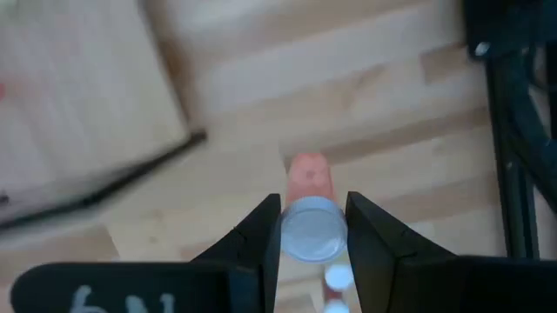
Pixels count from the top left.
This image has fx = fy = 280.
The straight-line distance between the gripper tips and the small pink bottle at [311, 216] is 1.5 cm.
